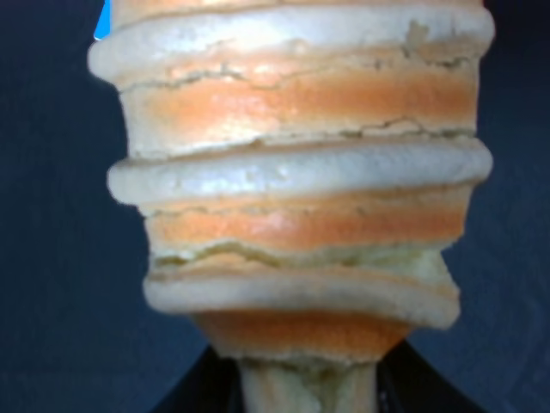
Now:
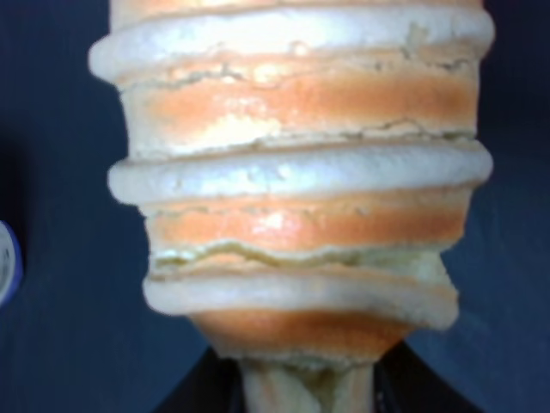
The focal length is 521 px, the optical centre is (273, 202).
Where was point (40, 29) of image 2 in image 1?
out of view
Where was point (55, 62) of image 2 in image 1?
out of view
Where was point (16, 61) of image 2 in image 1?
out of view
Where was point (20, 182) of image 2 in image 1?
out of view
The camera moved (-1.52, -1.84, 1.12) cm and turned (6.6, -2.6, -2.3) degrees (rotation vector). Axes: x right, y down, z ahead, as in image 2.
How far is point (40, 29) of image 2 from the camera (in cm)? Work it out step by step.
Same point in image 1: out of view, so can't triangulate
Estimated depth ≈ 36.4 cm
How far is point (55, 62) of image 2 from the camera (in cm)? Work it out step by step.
Same point in image 1: out of view, so can't triangulate
Estimated depth ≈ 35.6 cm
